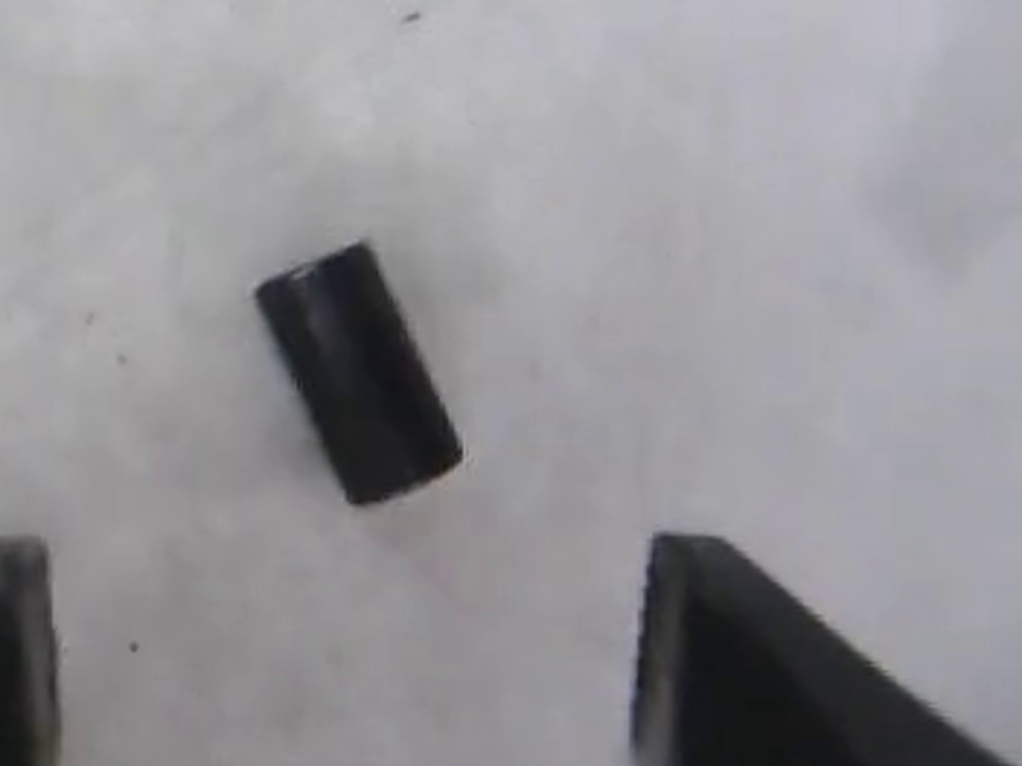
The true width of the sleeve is 0.020 meters.
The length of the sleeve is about 0.039 meters.
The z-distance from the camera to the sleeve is 0.215 meters.
